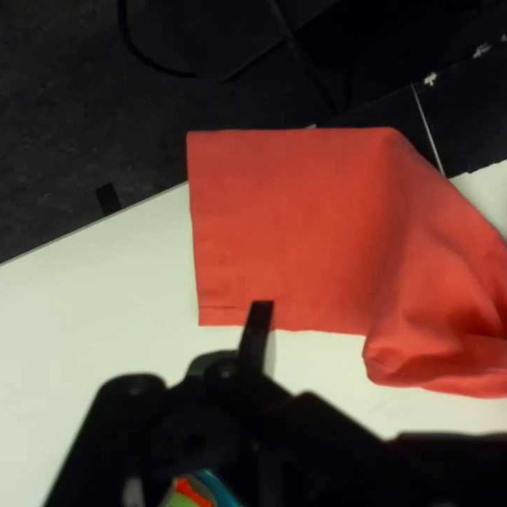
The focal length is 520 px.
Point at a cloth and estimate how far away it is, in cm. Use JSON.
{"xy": [286, 229], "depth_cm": 27.3}
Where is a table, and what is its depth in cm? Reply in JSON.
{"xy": [34, 302], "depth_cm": 32.3}
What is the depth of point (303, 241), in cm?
27.3
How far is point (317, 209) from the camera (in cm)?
26.6
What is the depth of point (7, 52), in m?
1.150
